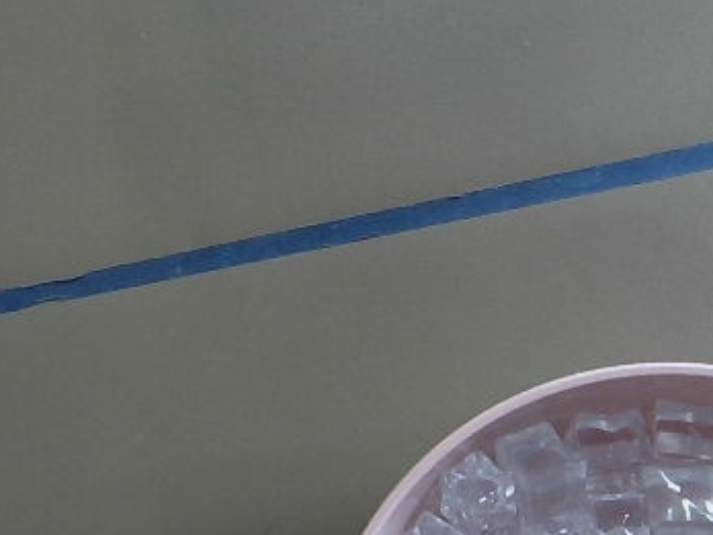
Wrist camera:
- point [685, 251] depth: 365 mm
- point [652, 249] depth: 366 mm
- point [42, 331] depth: 396 mm
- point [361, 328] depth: 379 mm
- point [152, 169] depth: 396 mm
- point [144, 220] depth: 394 mm
